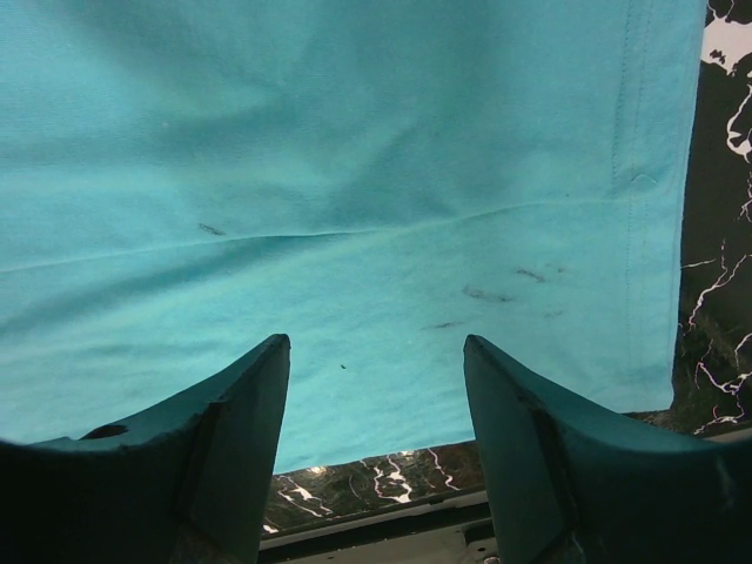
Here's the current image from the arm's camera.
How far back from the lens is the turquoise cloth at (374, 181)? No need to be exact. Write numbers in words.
Eighteen centimetres.
